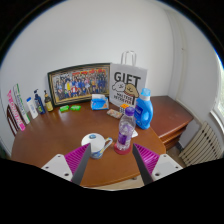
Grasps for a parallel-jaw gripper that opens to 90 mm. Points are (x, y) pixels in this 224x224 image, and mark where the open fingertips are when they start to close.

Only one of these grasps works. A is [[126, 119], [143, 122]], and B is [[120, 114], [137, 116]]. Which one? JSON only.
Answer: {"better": "B", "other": "slips"}

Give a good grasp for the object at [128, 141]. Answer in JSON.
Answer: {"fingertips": [[118, 115], [138, 118]]}

